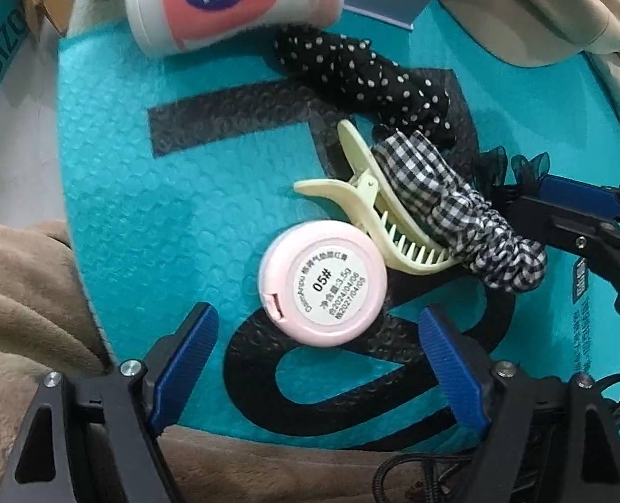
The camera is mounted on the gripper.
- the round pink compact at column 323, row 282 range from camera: 0.118 metres.
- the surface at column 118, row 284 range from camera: 0.117 metres.
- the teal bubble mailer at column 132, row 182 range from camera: 0.116 metres.
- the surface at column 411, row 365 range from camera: 0.153 metres.
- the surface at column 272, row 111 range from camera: 0.129 metres.
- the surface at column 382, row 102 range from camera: 0.125 metres.
